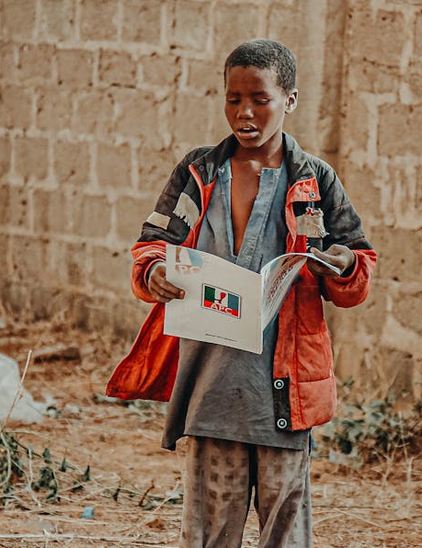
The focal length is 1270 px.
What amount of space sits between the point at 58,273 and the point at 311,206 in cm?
524

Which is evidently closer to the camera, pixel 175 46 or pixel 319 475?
pixel 319 475

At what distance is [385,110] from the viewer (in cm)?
649

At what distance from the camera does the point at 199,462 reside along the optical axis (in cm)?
330

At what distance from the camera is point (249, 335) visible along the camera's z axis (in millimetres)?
2985

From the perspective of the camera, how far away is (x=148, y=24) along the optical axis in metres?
7.63

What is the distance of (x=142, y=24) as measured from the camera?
302 inches

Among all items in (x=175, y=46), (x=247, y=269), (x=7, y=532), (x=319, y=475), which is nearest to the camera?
(x=247, y=269)

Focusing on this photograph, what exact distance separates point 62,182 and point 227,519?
518cm

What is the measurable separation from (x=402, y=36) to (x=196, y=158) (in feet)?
11.0

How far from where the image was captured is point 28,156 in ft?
27.7

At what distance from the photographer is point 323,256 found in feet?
10.3

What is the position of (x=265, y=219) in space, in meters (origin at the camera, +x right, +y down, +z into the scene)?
(0.14, -0.14, 3.25)

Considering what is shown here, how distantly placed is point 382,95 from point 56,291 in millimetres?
2870

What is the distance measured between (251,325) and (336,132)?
3879 mm

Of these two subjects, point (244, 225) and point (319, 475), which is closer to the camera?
point (244, 225)

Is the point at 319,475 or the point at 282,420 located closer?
the point at 282,420

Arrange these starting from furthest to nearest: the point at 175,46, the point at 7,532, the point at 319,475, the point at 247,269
the point at 175,46 > the point at 319,475 > the point at 7,532 > the point at 247,269

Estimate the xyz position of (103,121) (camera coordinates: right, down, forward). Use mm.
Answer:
(-671, -951, 7939)

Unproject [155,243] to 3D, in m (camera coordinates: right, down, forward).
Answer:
(-0.14, -0.08, 3.32)

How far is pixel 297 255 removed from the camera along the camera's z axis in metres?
3.02

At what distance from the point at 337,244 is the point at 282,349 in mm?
309

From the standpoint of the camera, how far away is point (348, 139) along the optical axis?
667 centimetres
